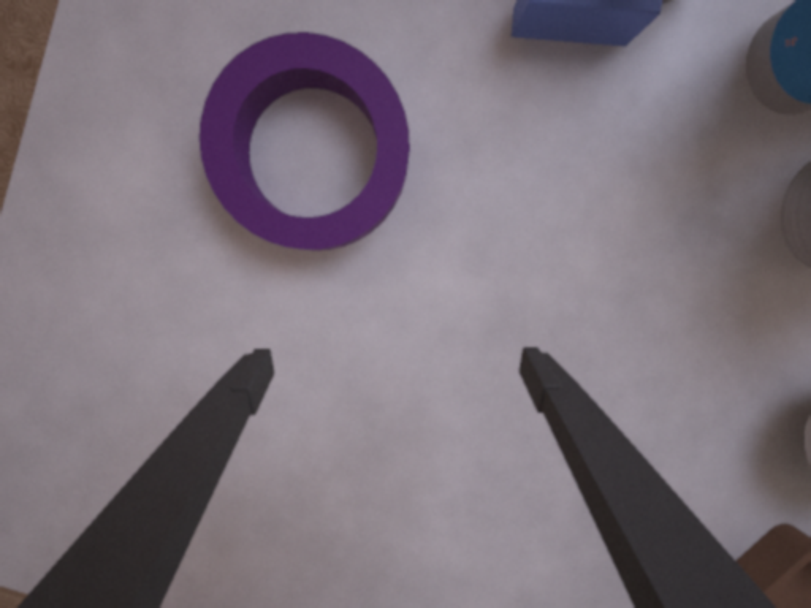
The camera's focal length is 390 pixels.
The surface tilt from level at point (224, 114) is 0°.
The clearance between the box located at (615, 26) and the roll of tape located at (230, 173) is 7.7 cm.
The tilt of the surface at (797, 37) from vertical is 0°.
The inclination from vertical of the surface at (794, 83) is 0°.
